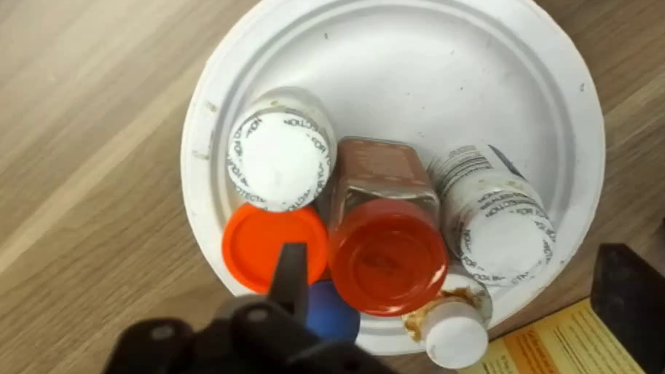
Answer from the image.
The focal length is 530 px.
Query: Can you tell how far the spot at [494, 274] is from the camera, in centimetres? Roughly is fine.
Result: Looking through the camera, the spot at [494, 274] is about 22 centimetres away.
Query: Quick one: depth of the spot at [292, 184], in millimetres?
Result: The spot at [292, 184] lies at roughly 198 millimetres from the camera.
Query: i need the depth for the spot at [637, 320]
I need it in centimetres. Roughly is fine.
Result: The estimated depth of the spot at [637, 320] from the camera is 13 centimetres.
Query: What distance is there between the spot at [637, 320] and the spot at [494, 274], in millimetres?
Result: The spot at [494, 274] lies at a distance from the spot at [637, 320] of about 87 millimetres.
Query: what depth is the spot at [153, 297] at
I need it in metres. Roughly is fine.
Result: The estimated depth of the spot at [153, 297] from the camera is 0.32 metres.
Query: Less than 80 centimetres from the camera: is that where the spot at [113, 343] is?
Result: Yes.
